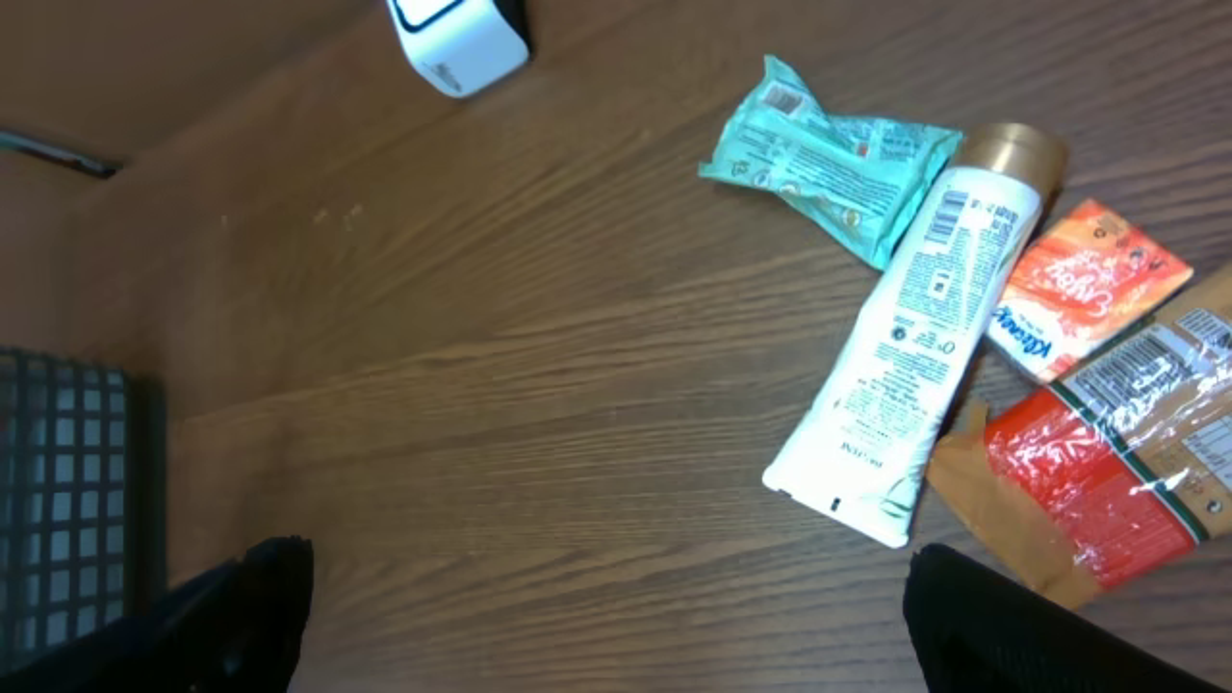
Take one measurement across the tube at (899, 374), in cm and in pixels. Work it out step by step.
Actual size ≈ 20.4 cm
Opposite edges: (830, 517), (1021, 126)
Size in pixels = √((1021 − 830)² + (517 − 126)²) = 435 px
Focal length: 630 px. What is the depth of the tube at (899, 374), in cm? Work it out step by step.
Distance = focal length × actual size ÷ size in pixels = 630 × 20.4 ÷ 435 = 29.5 cm
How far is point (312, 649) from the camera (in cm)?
53.9
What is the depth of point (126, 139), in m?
0.885
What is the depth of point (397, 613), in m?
0.496
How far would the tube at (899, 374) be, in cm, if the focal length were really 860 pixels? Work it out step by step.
Distance = focal length × actual size ÷ size in pixels = 860 × 20.4 ÷ 435 = 40.3 cm
